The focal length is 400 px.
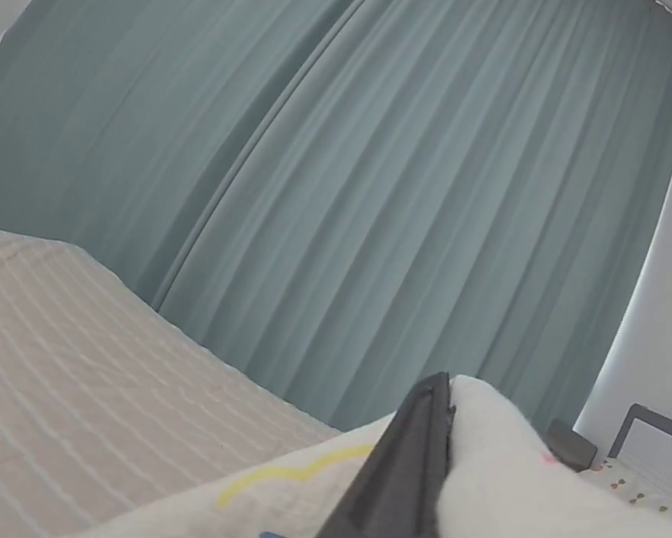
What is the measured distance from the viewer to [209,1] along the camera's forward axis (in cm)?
157.0

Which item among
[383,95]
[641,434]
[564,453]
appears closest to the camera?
[641,434]

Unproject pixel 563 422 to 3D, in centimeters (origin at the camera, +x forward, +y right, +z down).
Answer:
(145.7, 88.9, 68.6)

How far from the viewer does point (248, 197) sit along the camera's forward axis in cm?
153.6

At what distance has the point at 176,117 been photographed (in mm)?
1566

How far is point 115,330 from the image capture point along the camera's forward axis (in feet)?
3.513

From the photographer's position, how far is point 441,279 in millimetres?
1463

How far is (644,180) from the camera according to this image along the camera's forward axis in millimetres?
1383

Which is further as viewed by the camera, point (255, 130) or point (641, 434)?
point (255, 130)

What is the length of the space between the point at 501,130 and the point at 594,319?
89.6 cm

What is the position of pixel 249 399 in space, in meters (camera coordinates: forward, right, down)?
(1.157, -0.252, 0.369)

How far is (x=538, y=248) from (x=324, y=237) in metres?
0.843

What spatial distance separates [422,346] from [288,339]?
0.485 metres

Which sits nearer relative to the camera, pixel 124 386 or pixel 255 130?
pixel 124 386

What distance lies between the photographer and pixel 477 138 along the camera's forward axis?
1.455 m

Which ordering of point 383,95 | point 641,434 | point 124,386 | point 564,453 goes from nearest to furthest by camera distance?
point 124,386 < point 641,434 < point 564,453 < point 383,95

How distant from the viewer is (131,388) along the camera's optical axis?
0.876m

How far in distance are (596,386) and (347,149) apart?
1405 millimetres

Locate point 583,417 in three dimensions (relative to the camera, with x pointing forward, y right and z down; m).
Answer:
(1.400, 0.950, 0.661)

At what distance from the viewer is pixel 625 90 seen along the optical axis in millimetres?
1385

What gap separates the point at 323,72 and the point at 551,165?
40.79 inches

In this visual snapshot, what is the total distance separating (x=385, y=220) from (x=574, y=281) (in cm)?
81.4

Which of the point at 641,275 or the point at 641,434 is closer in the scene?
the point at 641,434
